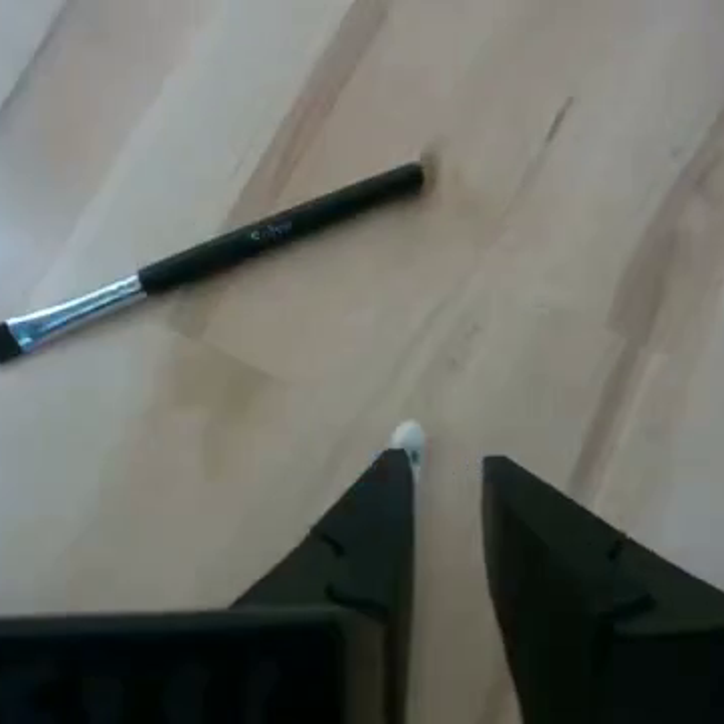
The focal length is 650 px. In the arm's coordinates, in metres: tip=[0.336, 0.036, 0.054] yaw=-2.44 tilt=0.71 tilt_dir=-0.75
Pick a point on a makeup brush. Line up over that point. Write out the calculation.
Makeup brush: at (11, 338)
Spot straight below the gripper: (458, 520)
Offset right in the image: about -0.126 m
Offset up in the image: about 0.053 m
Image right, in the arm's axes = (cos(yaw), sin(yaw)) = (cos(-2.44), sin(-2.44)) = (-0.764, -0.645)
Image up, in the arm's axes = (-sin(yaw), cos(yaw)) = (0.645, -0.764)
Move = offset right * image right + offset up * image up = -0.126 * (-0.764, -0.645) + 0.053 * (0.645, -0.764) = (0.130, 0.041) m
New position = tip + move = (0.336, 0.036) + (0.130, 0.041) = (0.466, 0.077) m
Distance to move = sqrt(0.130^2 + 0.041^2) = 0.136 m
Lined up to begin with (within 0.02 m)? 0.136 >= 0.02, so no
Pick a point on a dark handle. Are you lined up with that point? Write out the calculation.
Dark handle: at (264, 234)
Spot straight below the gripper: (458, 520)
Offset right in the image: about -0.050 m
Offset up in the image: about 0.077 m
Image right, in the arm's axes = (cos(yaw), sin(yaw)) = (cos(-2.44), sin(-2.44)) = (-0.764, -0.645)
Image up, in the arm's axes = (-sin(yaw), cos(yaw)) = (0.645, -0.764)
Move = offset right * image right + offset up * image up = -0.050 * (-0.764, -0.645) + 0.077 * (0.645, -0.764) = (0.088, -0.027) m
New position = tip + move = (0.336, 0.036) + (0.088, -0.027) = (0.424, 0.009) m
Distance to move = sqrt(0.088^2 + (-0.027)^2) = 0.092 m
Lined up (within 0.02 m)? 0.092 >= 0.02, so no
